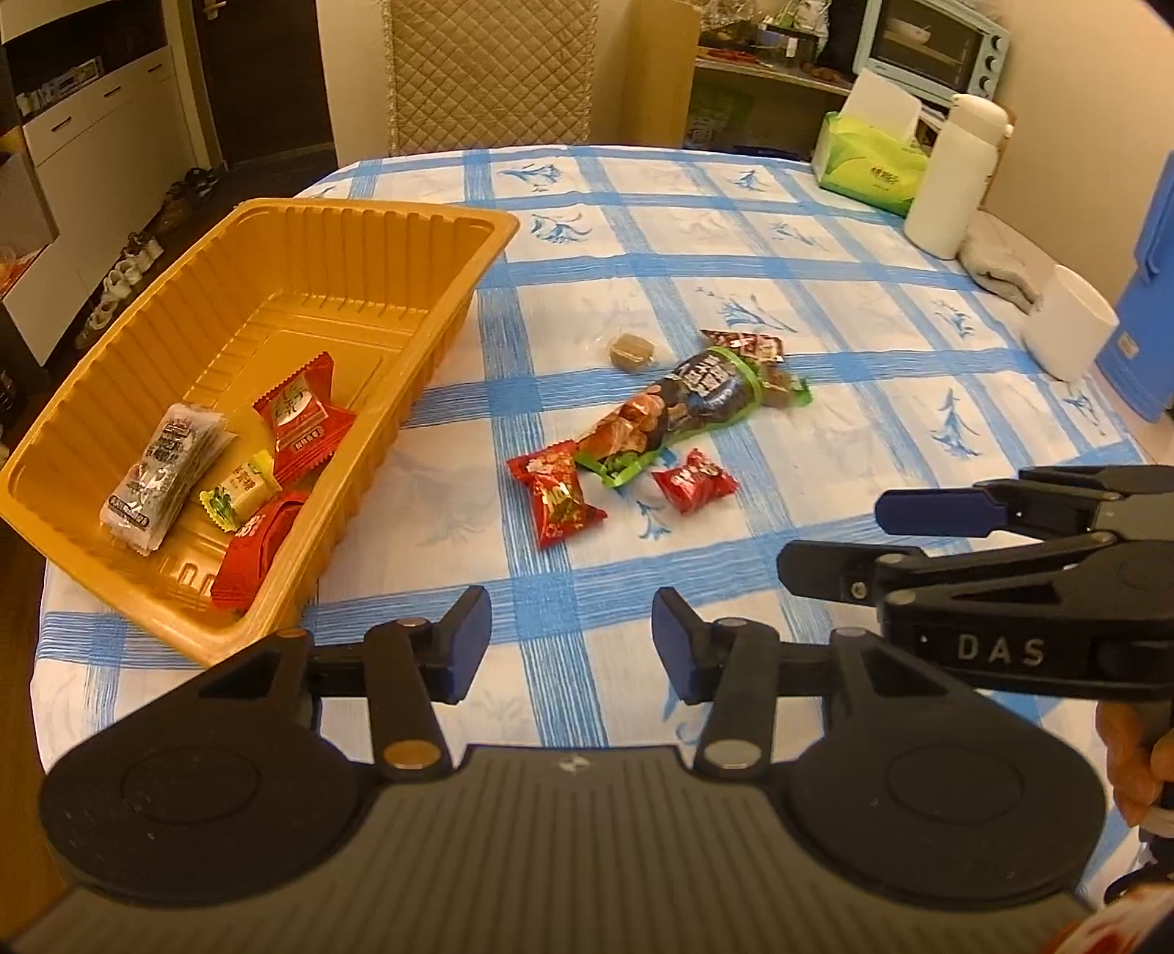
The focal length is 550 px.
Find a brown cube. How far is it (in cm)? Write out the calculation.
Position in the image: (629, 350)
Opposite edges: (609, 345), (653, 361)
Apparent span = √((653 - 609)² + (361 - 345)²) = 47 px
True span ≈ 2.6 cm
Distance from the camera = focal length · true span / apparent span = 550 · 2.6 / 47 = 30.4 cm
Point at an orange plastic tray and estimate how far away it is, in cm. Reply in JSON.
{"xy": [382, 213], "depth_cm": 29.1}
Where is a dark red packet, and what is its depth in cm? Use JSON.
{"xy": [744, 342], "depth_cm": 30.2}
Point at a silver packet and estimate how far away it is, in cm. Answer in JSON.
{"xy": [166, 468], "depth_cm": 21.9}
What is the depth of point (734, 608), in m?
0.221
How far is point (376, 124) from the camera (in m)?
1.075
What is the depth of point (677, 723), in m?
0.191
